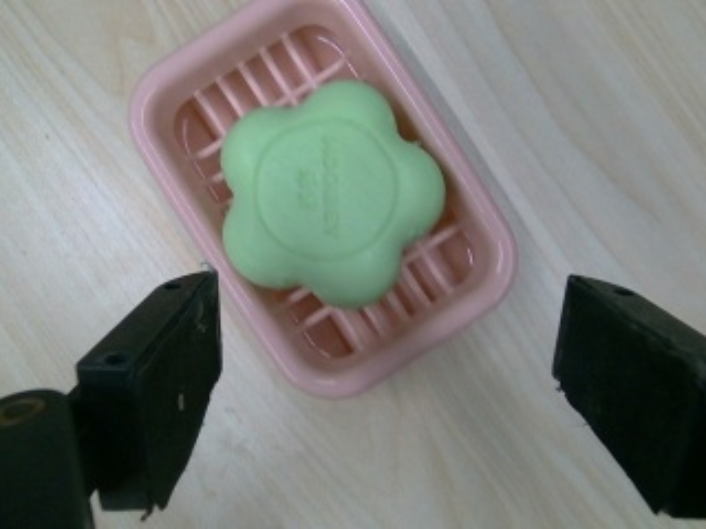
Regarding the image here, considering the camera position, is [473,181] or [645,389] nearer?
[645,389]

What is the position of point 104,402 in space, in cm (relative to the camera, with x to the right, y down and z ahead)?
(-3.3, 1.8, 6.3)

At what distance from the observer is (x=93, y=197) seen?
18.2 centimetres

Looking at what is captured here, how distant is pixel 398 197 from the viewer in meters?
0.13

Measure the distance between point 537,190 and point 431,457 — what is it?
0.11 m

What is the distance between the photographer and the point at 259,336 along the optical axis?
14.9 cm

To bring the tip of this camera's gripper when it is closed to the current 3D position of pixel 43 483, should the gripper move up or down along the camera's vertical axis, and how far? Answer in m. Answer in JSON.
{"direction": "down", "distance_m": 0.017}

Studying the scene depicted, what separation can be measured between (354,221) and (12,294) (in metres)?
0.14

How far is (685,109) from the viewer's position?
0.18 metres

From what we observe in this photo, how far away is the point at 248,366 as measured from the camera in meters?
0.18

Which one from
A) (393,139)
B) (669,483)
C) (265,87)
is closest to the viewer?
(669,483)

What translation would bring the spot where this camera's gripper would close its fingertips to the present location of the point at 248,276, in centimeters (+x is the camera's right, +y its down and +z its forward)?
(-3.6, -0.3, 2.4)

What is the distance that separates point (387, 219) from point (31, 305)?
14.6 cm

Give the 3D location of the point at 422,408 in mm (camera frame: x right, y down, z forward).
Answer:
(26, 55, 182)

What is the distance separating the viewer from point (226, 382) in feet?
0.60

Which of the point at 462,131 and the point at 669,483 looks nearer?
the point at 669,483

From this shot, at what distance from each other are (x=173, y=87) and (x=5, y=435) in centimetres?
12.3

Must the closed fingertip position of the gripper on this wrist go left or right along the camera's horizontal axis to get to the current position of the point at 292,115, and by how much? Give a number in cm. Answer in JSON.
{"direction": "left", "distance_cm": 2.3}

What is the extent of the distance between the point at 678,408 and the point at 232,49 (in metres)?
0.15

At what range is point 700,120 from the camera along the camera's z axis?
0.18m

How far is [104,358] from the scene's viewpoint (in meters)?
0.07

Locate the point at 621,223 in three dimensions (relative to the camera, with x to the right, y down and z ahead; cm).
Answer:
(10.0, -1.5, 18.1)

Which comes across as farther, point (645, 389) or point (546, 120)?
point (546, 120)

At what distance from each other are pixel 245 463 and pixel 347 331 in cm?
6.8

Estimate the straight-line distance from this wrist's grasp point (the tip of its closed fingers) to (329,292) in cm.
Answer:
2.4

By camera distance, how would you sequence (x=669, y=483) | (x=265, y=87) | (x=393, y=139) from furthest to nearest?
(x=265, y=87)
(x=393, y=139)
(x=669, y=483)

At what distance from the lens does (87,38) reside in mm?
181
